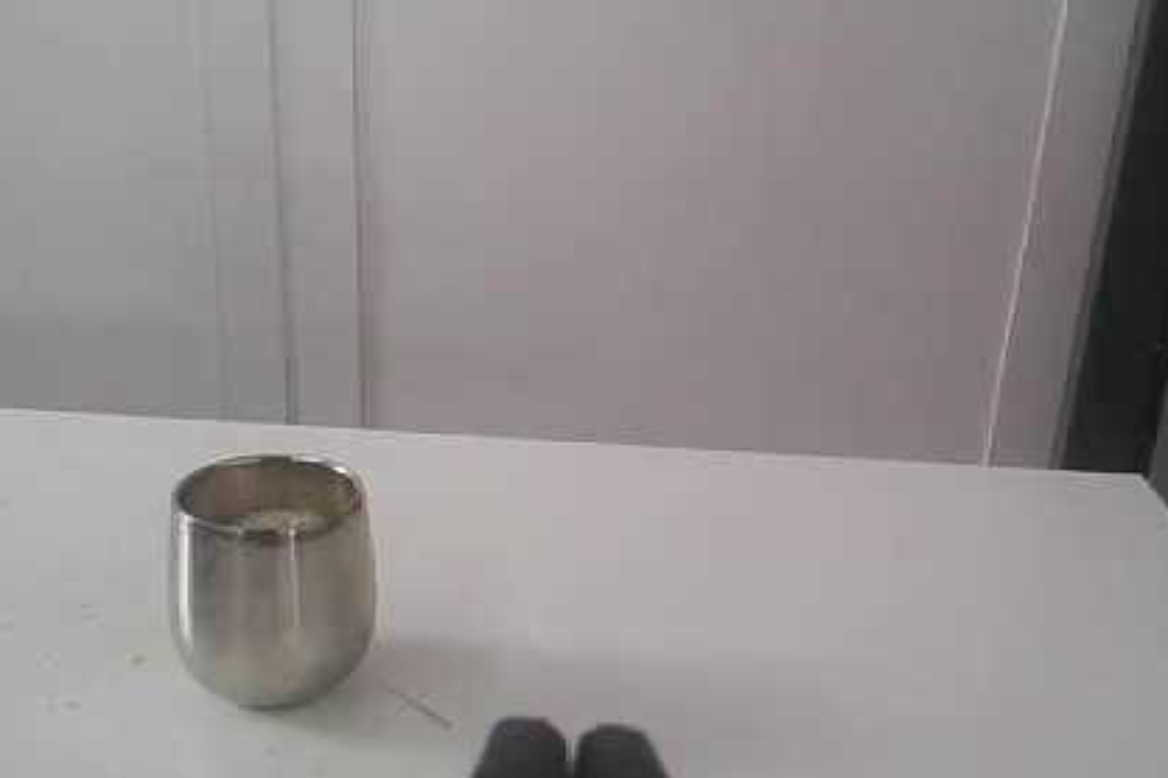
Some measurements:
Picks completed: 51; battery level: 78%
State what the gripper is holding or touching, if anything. The gripper isn't holding or touching anything.
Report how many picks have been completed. 51 picks have been completed.
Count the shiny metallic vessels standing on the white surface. There is one shiny metallic vessel on the white surface.
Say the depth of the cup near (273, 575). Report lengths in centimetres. Around 49.3 cm.
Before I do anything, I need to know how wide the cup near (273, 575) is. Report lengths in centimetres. Around 7.5 cm.
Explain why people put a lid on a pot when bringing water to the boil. A lid traps heat and steam, so the water boils faster and uses less energy.
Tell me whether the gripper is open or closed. Closed, or very nearly so.
